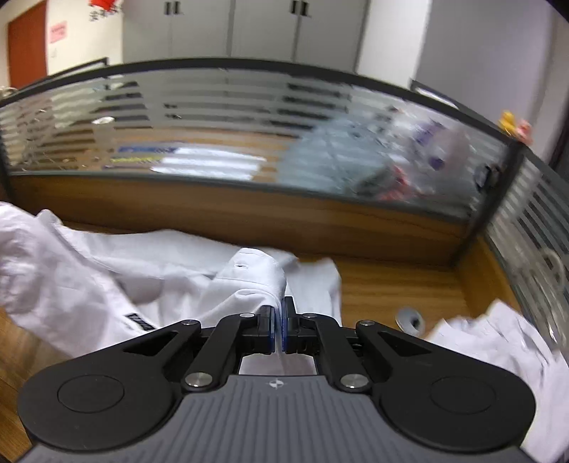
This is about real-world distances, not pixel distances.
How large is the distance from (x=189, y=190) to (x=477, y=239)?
2.352 ft

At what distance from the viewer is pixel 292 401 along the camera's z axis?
55 millimetres

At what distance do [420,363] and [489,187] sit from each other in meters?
0.63

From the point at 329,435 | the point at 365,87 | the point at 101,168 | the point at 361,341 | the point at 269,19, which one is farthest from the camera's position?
the point at 269,19

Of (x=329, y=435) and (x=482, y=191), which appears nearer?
(x=329, y=435)

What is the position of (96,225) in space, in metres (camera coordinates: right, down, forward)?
(-0.473, -0.035, 0.574)

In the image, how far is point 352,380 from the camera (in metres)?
0.06

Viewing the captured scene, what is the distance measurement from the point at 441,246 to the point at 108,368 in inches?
28.20

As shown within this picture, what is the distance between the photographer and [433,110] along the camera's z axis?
15.00 inches

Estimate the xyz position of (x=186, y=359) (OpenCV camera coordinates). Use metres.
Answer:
(-0.030, 0.041, 0.079)

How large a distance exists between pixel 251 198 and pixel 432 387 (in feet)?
1.61

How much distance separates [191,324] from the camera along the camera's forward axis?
94mm

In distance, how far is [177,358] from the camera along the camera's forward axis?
7.4cm

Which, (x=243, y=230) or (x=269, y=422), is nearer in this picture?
(x=269, y=422)

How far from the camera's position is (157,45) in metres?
1.70

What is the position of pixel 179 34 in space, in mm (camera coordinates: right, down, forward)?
(-848, -1777, 1650)

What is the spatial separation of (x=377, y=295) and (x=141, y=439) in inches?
22.62

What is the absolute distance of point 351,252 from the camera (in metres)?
0.61

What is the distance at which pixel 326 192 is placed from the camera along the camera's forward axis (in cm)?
52.2

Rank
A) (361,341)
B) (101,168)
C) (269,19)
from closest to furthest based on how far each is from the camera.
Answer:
(361,341), (101,168), (269,19)

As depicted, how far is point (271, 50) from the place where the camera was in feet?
5.88

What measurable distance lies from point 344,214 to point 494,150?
0.39 meters

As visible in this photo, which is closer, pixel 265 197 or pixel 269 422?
pixel 269 422
